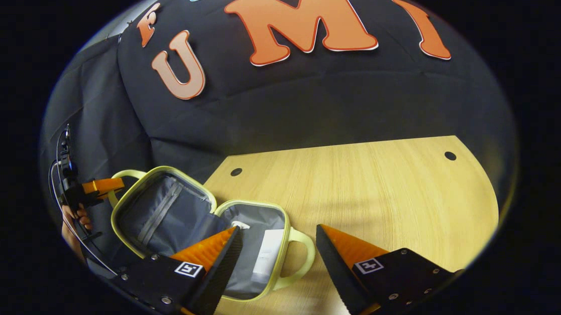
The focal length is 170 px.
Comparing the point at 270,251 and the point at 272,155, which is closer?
the point at 270,251

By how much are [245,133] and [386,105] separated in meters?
0.545

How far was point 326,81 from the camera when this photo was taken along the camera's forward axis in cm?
42.0

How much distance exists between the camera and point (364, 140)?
0.558 meters

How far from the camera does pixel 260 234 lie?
1.210 ft

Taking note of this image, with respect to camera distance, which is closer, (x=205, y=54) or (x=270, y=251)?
(x=270, y=251)

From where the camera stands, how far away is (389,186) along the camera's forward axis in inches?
15.04

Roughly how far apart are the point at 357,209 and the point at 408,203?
14.8cm

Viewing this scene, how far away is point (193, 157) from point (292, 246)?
73.4cm

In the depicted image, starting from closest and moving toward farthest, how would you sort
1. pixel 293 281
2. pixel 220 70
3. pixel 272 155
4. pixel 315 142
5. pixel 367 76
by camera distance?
1. pixel 293 281
2. pixel 367 76
3. pixel 220 70
4. pixel 315 142
5. pixel 272 155

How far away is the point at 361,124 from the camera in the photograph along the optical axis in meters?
0.506

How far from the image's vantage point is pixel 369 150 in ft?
1.768

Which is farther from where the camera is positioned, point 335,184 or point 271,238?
point 335,184

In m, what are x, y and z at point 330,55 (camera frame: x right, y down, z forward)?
(0.142, -0.320, 0.351)

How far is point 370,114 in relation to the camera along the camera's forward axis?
1.526 feet

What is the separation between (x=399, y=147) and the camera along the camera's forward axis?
49.5cm

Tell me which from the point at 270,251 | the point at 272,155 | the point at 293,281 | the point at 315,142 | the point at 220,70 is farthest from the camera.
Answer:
the point at 272,155

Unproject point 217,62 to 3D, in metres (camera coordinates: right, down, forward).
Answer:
(-0.207, -0.361, 0.425)

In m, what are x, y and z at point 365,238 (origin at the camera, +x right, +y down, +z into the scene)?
(0.192, 0.204, 0.285)

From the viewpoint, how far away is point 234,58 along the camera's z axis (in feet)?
1.345

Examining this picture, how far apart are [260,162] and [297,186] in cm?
23.7

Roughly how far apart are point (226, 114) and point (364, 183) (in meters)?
0.556

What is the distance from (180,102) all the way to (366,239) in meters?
0.847
